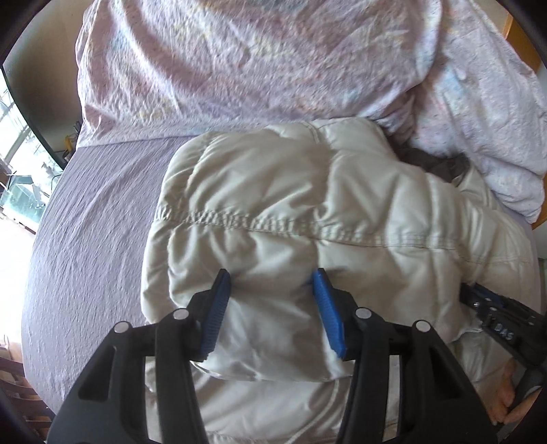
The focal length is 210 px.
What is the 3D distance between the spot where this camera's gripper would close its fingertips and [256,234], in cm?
3.0

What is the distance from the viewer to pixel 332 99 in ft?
0.684

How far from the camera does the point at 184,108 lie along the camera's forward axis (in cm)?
22.8

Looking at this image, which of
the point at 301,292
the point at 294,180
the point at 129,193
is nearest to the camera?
the point at 301,292

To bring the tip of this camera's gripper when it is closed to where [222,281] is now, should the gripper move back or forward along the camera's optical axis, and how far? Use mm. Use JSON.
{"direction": "back", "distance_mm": 28}

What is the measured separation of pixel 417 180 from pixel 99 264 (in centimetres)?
30.9

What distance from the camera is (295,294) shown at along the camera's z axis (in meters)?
0.114

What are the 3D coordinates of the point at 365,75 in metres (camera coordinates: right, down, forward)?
(0.105, -0.166, 0.176)

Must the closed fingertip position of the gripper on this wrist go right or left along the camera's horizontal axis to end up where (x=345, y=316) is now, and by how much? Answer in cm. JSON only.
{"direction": "right", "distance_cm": 3.0}

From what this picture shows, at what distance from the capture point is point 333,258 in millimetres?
121

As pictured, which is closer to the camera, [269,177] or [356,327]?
[356,327]

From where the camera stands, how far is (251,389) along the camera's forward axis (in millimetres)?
105

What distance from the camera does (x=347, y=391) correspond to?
10.2 centimetres

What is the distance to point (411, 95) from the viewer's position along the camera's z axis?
0.203 metres

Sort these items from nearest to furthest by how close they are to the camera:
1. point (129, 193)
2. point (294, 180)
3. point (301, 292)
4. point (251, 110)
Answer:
point (301, 292), point (294, 180), point (129, 193), point (251, 110)

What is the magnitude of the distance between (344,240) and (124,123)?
33.9 cm

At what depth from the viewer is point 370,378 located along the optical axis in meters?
0.044

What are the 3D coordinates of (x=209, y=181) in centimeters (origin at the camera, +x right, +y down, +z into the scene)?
(-4.4, -2.9, 14.0)

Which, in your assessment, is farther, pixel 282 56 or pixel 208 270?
pixel 282 56

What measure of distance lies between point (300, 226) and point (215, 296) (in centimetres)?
6.6

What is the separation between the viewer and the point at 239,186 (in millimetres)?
136

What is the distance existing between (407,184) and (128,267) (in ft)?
0.836

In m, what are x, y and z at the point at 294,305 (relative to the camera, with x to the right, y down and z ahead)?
(0.012, 0.046, 0.112)

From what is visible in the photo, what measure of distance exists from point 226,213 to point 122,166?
20.0cm

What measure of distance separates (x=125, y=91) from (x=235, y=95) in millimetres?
172

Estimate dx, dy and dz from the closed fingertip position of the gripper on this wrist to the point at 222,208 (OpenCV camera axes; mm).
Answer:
(-33, -45, 2)

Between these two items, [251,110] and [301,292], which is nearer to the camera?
[301,292]
